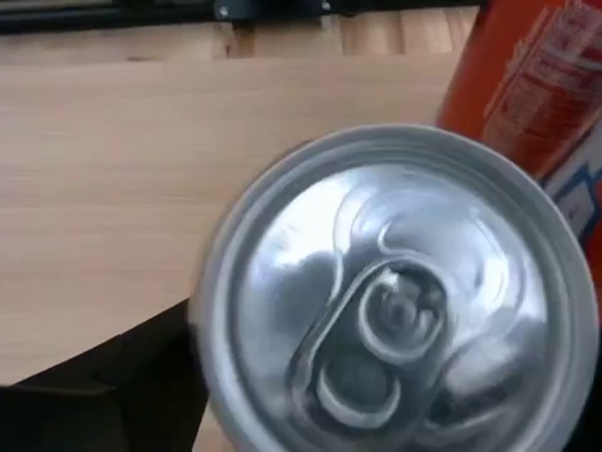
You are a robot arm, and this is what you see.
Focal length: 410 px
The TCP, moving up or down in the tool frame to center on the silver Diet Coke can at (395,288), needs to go 24 millimetres up.
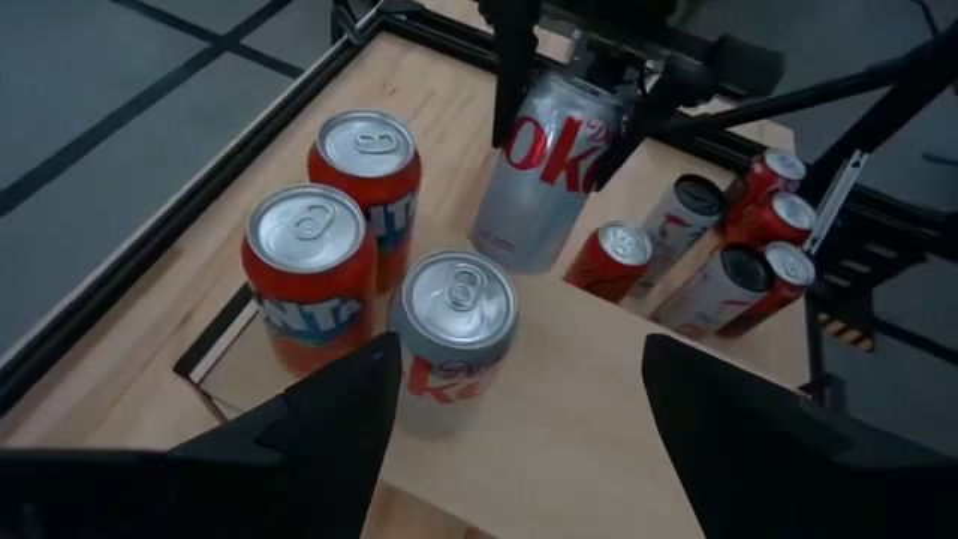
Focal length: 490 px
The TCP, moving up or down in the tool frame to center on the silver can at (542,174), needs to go 13 millimetres up.
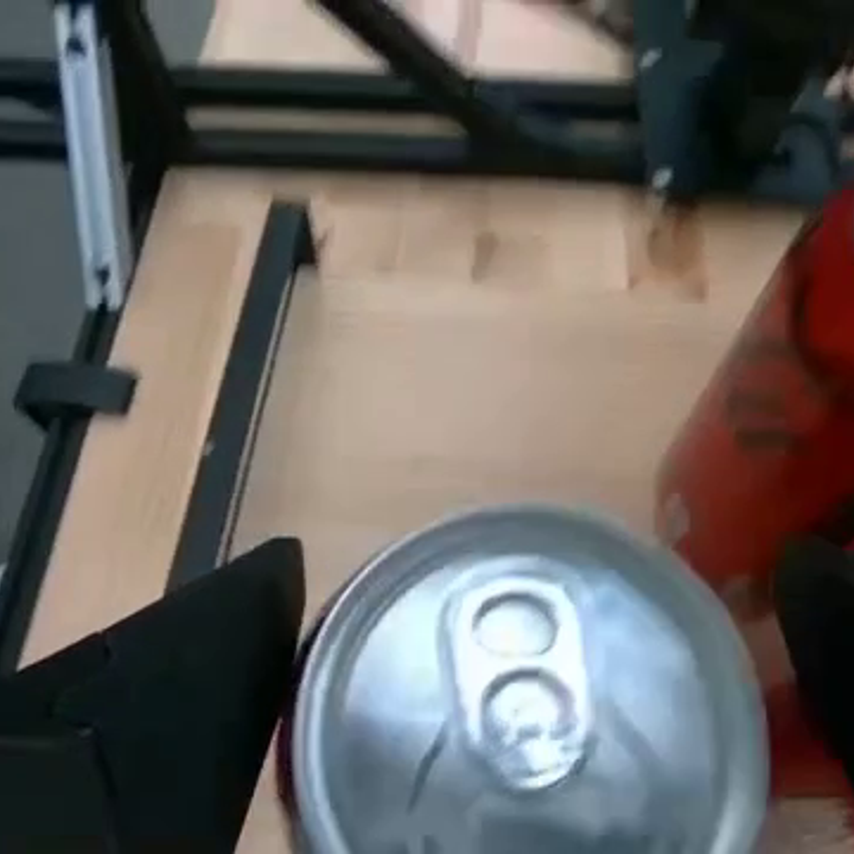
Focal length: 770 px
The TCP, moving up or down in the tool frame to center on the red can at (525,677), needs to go 6 millimetres down.
